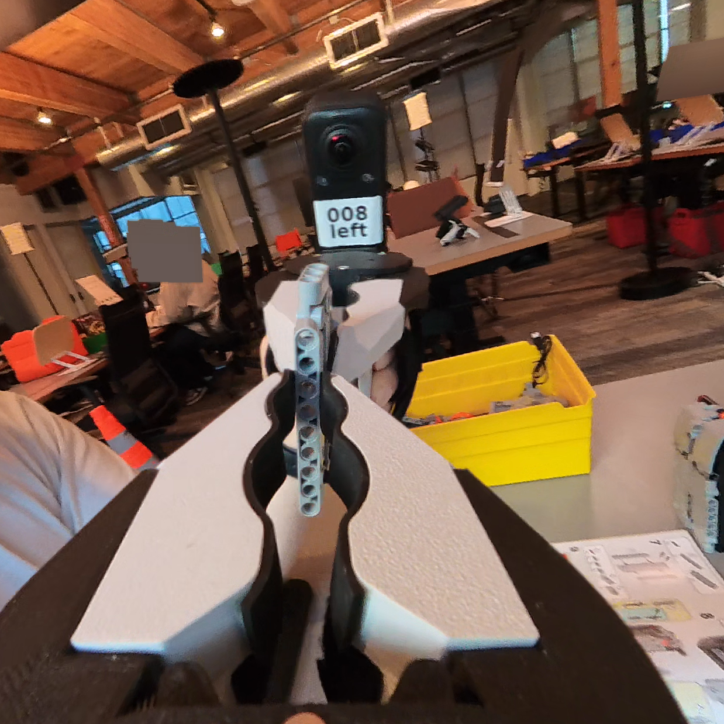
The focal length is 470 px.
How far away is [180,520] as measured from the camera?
7.7 cm

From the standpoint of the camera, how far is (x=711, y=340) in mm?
2385

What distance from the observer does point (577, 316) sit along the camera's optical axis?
3.21m

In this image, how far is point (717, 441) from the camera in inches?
15.05

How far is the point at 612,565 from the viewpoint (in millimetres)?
419

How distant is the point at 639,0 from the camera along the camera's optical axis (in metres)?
2.77

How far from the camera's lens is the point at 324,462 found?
0.16 m

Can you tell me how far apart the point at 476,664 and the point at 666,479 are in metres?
0.55

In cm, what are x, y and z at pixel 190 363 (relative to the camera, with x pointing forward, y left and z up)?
(372.2, 141.8, -5.8)

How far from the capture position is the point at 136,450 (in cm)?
146.0

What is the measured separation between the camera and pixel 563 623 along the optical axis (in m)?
0.07

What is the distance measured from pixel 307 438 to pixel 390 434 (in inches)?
1.98

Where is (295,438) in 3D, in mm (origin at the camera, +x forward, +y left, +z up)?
(155, 23, -28)

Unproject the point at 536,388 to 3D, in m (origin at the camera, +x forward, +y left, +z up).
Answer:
(0.715, -0.246, -0.049)
